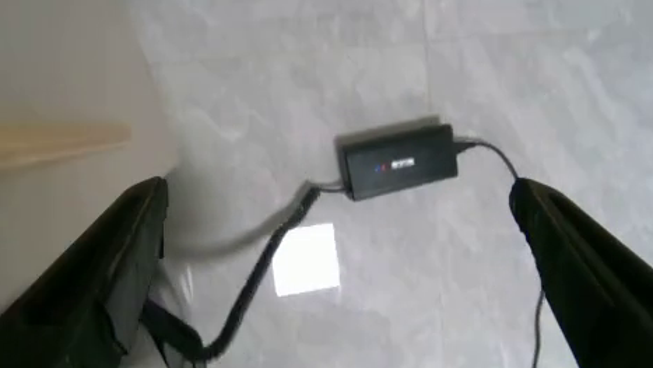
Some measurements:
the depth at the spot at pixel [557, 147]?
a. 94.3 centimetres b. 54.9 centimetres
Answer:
a
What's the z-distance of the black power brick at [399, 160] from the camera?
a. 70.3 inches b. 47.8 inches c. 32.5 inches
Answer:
c
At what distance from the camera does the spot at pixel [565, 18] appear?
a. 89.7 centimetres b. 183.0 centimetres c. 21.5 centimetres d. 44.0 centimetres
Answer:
a
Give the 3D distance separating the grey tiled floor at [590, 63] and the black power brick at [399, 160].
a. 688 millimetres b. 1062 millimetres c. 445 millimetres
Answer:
c
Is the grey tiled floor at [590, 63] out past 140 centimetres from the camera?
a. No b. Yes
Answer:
a
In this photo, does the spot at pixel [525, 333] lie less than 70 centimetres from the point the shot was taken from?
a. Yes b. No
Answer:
b
